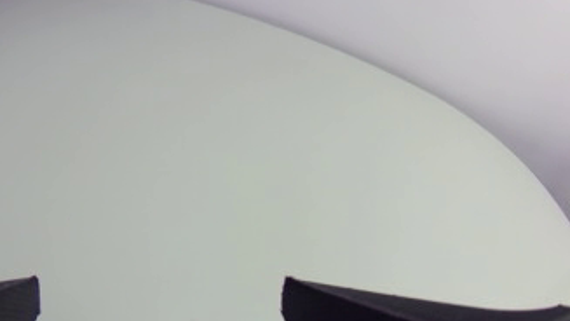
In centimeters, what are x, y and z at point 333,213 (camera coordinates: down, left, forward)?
(5.7, -5.5, 43.7)

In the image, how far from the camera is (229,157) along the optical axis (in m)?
0.453

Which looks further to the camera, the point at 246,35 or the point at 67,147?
the point at 246,35

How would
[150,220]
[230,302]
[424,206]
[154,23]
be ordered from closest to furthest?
1. [230,302]
2. [150,220]
3. [424,206]
4. [154,23]

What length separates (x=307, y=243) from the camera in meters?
0.397

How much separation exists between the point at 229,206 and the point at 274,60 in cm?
33.3

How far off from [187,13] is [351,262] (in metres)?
0.566

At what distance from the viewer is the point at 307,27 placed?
0.765 m

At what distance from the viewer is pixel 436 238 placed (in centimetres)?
45.9

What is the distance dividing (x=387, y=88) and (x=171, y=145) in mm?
424

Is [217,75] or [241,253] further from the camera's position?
[217,75]

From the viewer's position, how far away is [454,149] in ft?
2.028

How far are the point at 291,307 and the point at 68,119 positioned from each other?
1.395 ft

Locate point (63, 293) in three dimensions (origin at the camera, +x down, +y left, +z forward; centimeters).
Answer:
(11.2, 17.9, 27.9)

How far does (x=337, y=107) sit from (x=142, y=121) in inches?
11.43

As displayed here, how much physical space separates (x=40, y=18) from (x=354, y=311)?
755mm

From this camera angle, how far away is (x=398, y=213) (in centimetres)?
46.9

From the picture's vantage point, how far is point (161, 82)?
52.8cm

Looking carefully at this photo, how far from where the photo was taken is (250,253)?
36.7 centimetres

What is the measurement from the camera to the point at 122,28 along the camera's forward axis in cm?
62.3

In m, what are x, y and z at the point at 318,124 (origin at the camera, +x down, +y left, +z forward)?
(-0.049, -0.047, 0.550)

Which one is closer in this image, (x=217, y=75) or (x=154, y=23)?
(x=217, y=75)

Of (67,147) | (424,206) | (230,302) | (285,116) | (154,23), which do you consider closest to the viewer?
(230,302)
